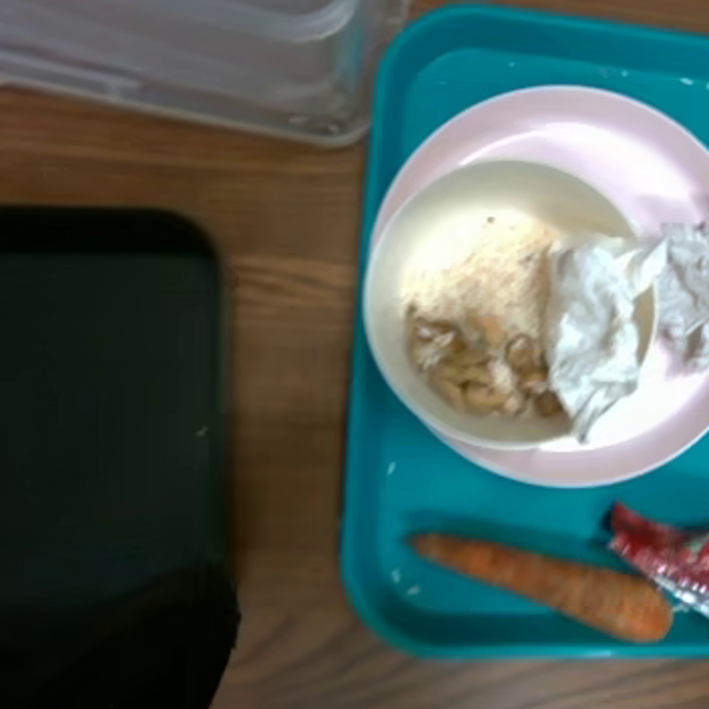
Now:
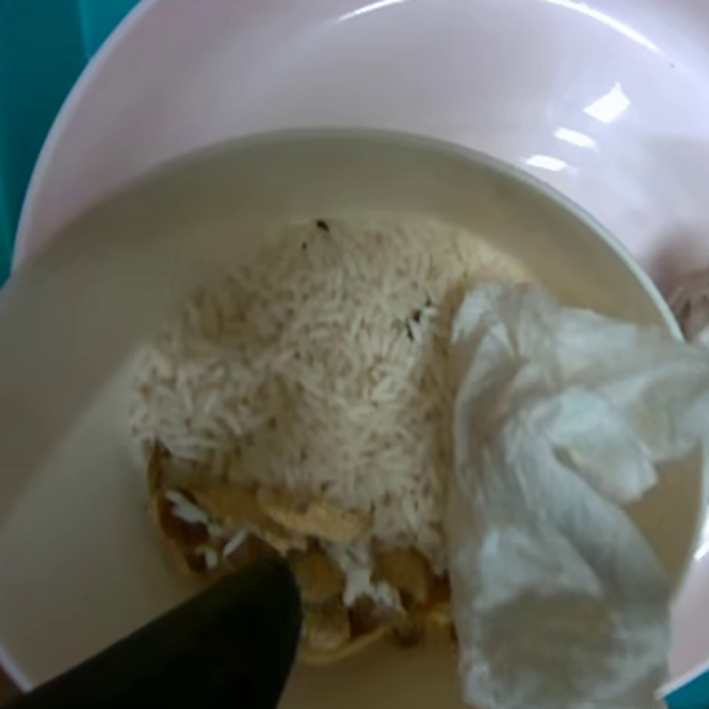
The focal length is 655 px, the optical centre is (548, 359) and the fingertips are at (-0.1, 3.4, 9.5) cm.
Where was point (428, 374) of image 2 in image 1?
[536, 276]
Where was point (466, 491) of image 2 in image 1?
[557, 290]
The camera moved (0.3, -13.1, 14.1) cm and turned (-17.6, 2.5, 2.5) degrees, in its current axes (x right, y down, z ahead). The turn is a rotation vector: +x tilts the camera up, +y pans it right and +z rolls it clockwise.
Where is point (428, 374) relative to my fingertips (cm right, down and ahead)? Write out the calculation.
Same point in image 1: (536, 276)
Lens distortion: small
With the camera's turn undone = (536, 276) rotated by (17.6, -2.5, -2.5) degrees = (496, 57)
Disparity in y = 57 - 374 = -317 px
Pixels from centre = 57 - 359 = -302 px
Depth = (focal length * move down - pixels from centre * move ahead) / disparity = (655 * (-13.1) - (-302) * 14.1) / (-317) = (-8580.5 - (-4258.2)) / (-317) = -4322.3 / (-317) = 13.6 cm
Right of the camera = (x - centre x) * depth / focal length = (428 - 548) * 13.6 / 655 = -2.5 cm
Down from the camera = (y - centre y) * depth / focal length = (374 - 359) * 13.6 / 655 = 0.3 cm
From the fingertips = (right, down, depth) - fingertips = (-2.5, 0.3, 13.6) - (-0.1, 3.4, 9.5) = (-2.4, -3.1, 4.1) cm
Is that point where the fingertips would close? no
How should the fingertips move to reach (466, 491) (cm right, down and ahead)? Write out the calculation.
Same point in image 1: (557, 290)
Lens distortion: small
With the camera's turn undone = (557, 290) rotated by (17.6, -2.5, -2.5) degrees = (520, 73)
Disparity in y = 73 - 491 = -418 px
Pixels from centre = 73 - 359 = -286 px
Depth = (focal length * move down - pixels from centre * move ahead) / disparity = (655 * (-13.1) - (-286) * 14.1) / (-418) = (-8580.5 - (-4032.6)) / (-418) = -4547.9 / (-418) = 10.9 cm
Right of the camera = (x - centre x) * depth / focal length = (466 - 548) * 10.9 / 655 = -1.4 cm
Down from the camera = (y - centre y) * depth / focal length = (491 - 359) * 10.9 / 655 = 2.2 cm
From the fingertips = (right, down, depth) - fingertips = (-1.4, 2.2, 10.9) - (-0.1, 3.4, 9.5) = (-1.3, -1.2, 1.4) cm
Is that point where the fingertips would close? no
